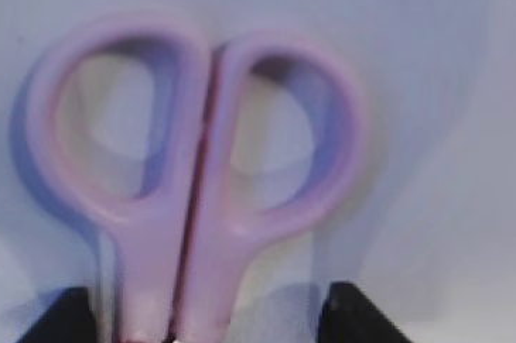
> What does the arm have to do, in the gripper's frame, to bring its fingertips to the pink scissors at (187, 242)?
Left: 0.1 inches, up: 0.5 inches, back: 0.1 inches.
